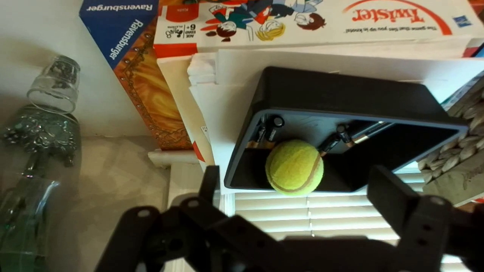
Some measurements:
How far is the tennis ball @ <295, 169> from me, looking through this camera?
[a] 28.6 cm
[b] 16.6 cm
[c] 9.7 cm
a
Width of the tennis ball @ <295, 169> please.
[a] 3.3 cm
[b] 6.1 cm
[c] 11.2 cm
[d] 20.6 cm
b
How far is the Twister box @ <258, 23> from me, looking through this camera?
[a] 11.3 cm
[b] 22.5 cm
b
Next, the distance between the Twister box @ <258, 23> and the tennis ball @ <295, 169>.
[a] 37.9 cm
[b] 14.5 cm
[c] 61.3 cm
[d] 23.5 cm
b
